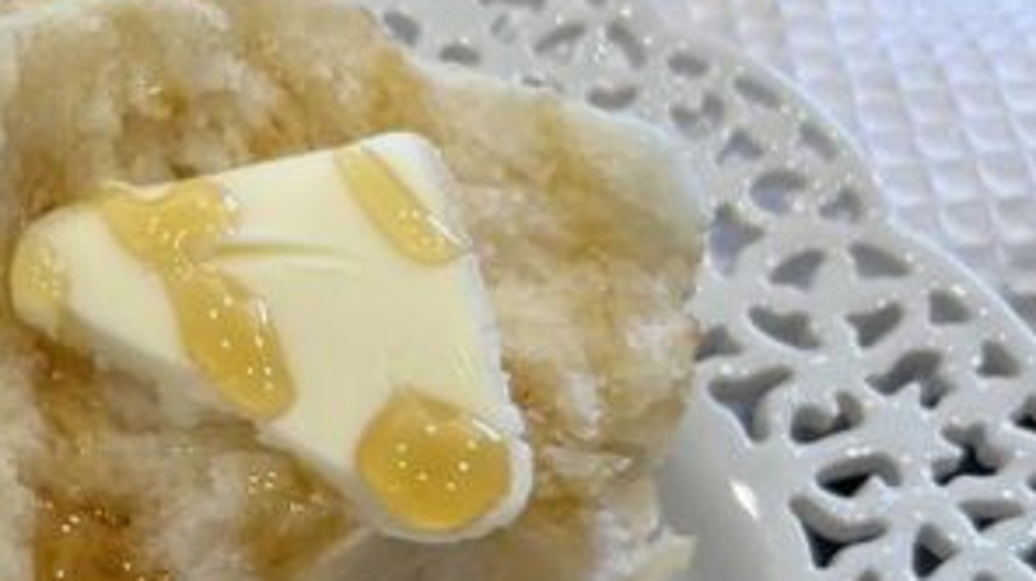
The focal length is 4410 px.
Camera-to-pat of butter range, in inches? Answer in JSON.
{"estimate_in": 13.6}

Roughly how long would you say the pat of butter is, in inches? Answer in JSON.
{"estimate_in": 1.7}

